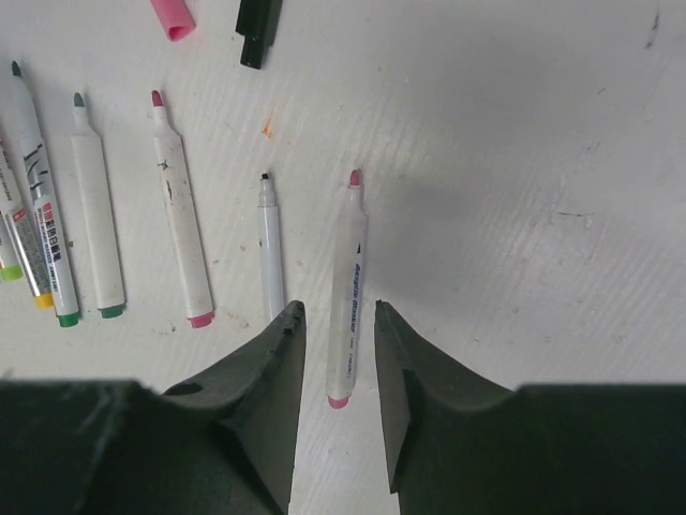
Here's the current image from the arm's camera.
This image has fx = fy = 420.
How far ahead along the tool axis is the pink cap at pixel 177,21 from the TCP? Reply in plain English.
Depth-wise, along the approach, the pink cap at pixel 177,21 lies in front of the fingers by 10.6 cm.

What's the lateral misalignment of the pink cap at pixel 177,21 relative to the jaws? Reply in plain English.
Measured left/right from the fingertips, the pink cap at pixel 177,21 sits 6.9 cm to the left.

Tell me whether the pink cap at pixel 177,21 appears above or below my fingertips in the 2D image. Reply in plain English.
In the 2D image, the pink cap at pixel 177,21 is above the fingertips.

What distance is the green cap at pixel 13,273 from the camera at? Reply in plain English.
The green cap at pixel 13,273 appears at a camera distance of 22.9 cm.

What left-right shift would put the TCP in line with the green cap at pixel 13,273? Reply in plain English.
Lining my fingers up with the green cap at pixel 13,273 takes a sideways move of 18.2 cm to the left.

